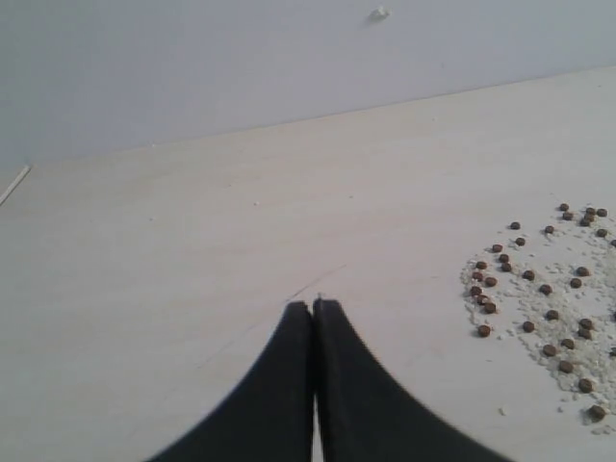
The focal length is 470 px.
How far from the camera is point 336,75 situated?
671mm

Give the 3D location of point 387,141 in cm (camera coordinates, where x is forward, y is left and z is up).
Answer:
(60.3, -10.3, 8.6)

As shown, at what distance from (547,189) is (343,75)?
0.323m

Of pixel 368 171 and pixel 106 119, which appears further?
pixel 106 119

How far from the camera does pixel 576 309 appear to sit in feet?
1.117

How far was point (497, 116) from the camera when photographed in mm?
616

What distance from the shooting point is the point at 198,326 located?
38.3 cm

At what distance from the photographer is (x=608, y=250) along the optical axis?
38.4 centimetres

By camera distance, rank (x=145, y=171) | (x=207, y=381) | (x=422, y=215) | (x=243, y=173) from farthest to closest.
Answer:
(x=145, y=171) → (x=243, y=173) → (x=422, y=215) → (x=207, y=381)

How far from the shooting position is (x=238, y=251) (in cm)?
45.8

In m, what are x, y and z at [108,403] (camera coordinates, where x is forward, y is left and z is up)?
(0.335, 0.138, -0.136)

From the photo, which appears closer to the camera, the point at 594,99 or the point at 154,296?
the point at 154,296

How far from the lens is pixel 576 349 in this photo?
31.3 centimetres

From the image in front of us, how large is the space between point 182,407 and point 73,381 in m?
0.095

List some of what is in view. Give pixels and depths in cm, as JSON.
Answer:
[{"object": "beans", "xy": [543, 289], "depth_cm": 35.9}]

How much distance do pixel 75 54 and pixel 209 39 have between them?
0.573 feet

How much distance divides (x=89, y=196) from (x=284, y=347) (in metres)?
0.578

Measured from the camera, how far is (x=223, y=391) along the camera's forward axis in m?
0.328
